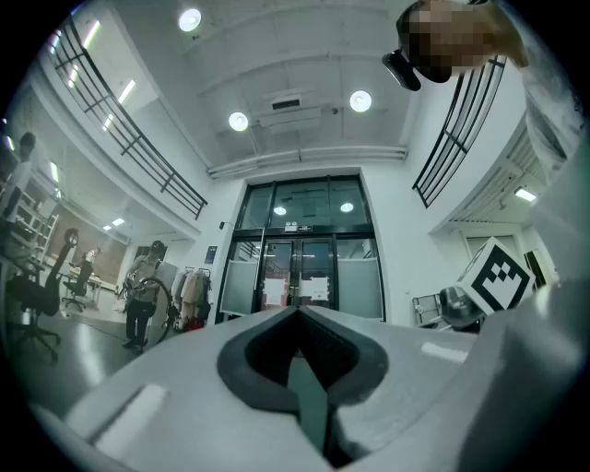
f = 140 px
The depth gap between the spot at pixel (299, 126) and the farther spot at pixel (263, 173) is 0.87m.
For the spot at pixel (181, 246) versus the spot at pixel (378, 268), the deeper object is the spot at pixel (181, 246).
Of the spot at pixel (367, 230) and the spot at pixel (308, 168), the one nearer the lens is the spot at pixel (367, 230).
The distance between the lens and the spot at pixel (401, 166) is 3.02m.
